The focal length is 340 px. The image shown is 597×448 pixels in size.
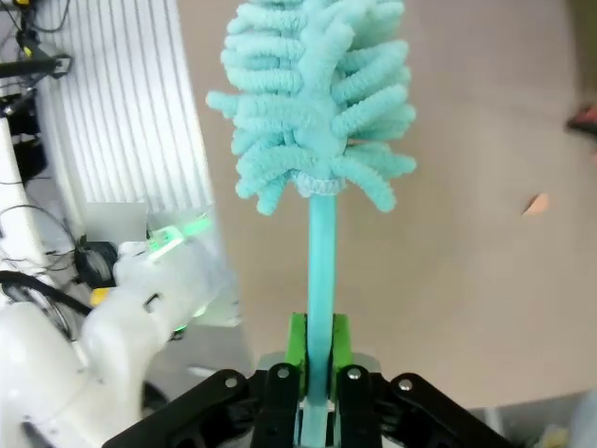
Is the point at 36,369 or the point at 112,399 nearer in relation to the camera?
the point at 36,369

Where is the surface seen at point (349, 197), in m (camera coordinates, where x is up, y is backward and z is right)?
(0.028, -0.351, 0.052)

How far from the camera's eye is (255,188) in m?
0.113

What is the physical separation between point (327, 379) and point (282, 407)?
3.6 cm

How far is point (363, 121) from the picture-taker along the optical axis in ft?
0.328

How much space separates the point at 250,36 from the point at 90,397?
404mm

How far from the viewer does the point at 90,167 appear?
23.62 inches

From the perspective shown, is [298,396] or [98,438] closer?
[298,396]

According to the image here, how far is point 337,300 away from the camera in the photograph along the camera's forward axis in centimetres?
39.9

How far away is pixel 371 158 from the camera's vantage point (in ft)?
0.366

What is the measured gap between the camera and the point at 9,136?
51.8 cm

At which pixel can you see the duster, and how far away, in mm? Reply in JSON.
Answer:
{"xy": [317, 100], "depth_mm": 100}

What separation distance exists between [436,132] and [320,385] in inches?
10.61

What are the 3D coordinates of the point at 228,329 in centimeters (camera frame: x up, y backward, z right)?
(-52.2, -162.4, -34.7)

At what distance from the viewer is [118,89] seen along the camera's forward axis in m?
0.523

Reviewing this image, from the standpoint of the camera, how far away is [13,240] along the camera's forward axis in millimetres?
600

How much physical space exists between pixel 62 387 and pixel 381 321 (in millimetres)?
383

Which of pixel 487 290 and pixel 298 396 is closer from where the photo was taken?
pixel 298 396

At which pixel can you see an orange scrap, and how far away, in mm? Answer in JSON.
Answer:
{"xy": [536, 204], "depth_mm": 301}
